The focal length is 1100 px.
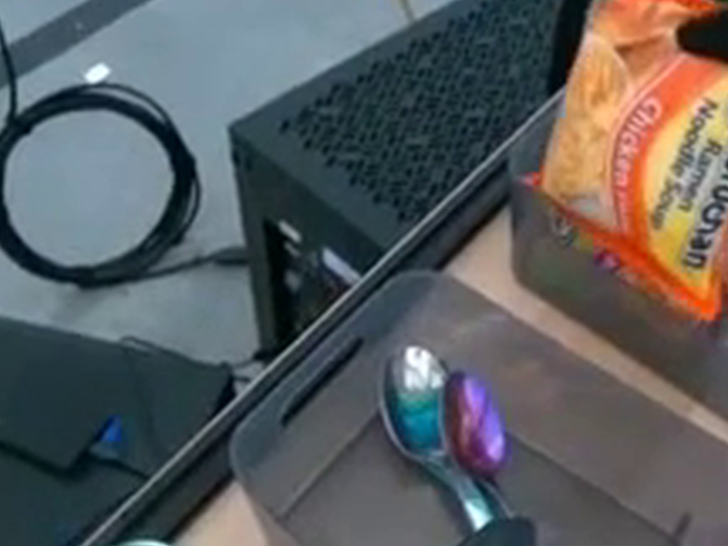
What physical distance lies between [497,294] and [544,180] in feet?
0.276

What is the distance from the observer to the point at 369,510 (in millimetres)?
524

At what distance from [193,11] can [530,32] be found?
3.412 feet

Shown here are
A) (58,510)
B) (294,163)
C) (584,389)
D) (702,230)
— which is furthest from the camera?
(294,163)

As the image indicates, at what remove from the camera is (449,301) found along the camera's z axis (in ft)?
1.714

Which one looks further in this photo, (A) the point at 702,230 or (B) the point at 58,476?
(B) the point at 58,476

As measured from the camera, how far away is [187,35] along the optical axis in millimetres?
2054

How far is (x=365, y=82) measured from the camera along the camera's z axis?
44.61 inches

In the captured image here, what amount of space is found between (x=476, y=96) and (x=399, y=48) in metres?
0.105

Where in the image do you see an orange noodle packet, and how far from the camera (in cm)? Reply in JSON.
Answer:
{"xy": [685, 143], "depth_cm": 49.1}

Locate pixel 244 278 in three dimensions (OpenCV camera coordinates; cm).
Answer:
(-16.4, 1.0, 168.5)

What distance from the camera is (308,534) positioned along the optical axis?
0.518 meters

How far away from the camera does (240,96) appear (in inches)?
77.24

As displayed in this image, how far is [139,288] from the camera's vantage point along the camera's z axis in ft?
5.505

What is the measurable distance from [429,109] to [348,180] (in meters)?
0.127

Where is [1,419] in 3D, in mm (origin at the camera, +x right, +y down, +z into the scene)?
(-286, 122, 976)

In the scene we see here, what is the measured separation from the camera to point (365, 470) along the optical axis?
0.537 m

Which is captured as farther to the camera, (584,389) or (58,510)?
(58,510)
